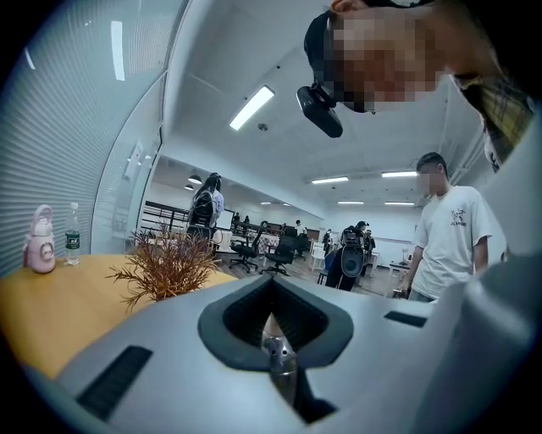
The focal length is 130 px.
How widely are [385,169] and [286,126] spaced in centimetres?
354.2

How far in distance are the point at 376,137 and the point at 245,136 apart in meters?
3.756

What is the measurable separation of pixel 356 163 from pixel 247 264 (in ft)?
15.002

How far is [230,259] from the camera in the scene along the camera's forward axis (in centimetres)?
283.2

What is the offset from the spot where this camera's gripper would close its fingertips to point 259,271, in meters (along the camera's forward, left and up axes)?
(2.556, 0.263, -1.179)

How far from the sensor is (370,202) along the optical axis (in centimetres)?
496.6

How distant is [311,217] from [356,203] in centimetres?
221.6

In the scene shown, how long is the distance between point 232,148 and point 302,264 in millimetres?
4327

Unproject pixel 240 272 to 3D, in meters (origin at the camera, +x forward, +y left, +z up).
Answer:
(2.417, 0.610, -1.149)

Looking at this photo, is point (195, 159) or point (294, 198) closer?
point (195, 159)

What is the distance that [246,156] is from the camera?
3.969 m

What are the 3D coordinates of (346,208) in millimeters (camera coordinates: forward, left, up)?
(5418, -3499, 310)

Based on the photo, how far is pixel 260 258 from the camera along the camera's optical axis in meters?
3.776

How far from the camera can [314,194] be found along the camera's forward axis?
5696 mm

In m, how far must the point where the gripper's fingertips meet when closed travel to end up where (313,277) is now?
3.333

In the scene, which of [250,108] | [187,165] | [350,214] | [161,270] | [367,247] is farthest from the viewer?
[350,214]

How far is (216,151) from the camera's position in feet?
10.698

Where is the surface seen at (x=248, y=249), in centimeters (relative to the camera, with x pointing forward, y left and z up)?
(256.6, 46.7, -70.3)

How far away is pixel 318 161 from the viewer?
428.1cm

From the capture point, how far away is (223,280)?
55.8cm

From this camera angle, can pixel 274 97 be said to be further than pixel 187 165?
No

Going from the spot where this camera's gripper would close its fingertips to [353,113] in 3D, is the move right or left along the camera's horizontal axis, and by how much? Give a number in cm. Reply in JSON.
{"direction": "right", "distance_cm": 179.4}

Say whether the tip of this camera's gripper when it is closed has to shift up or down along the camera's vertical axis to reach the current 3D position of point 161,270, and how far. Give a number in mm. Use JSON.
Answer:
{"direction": "down", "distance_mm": 64}

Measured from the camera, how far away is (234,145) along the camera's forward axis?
3.641m

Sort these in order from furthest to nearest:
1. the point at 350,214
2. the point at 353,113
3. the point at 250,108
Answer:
the point at 350,214 → the point at 353,113 → the point at 250,108

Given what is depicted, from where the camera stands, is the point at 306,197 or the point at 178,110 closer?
the point at 178,110

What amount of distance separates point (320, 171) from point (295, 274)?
3.993 m
